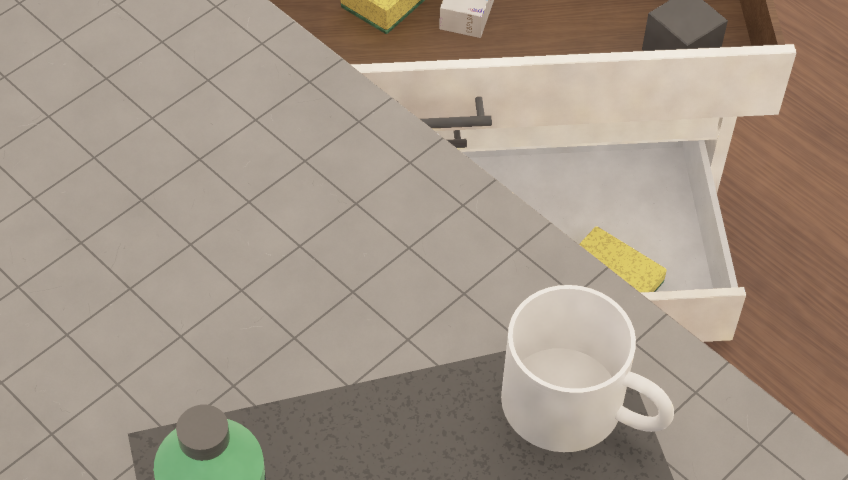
> What distance is the point at (710, 412) from the camera at?
The z-distance from the camera to the point at (710, 412) is 115.9 cm.
> The mug located at (574, 357) is how far from the camera?
The depth of the mug located at (574, 357) is 117.7 cm.
> From where this photo was taken, how far away is the point at (270, 330)?
Seen from the camera, the point at (270, 330) lies at a depth of 119.1 cm.
> Quick check: how far is the point at (220, 370) from the mug located at (574, 357)?
The direct distance between the point at (220, 370) and the mug located at (574, 357) works out to 24.6 cm.
> Find the distance between the point at (78, 1) and the camera.
Judging by eye, the point at (78, 1) is 137.6 cm from the camera.
> distance camera the point at (275, 225)
Relative to the camera, the point at (275, 225) sits at a depth of 124.6 cm.
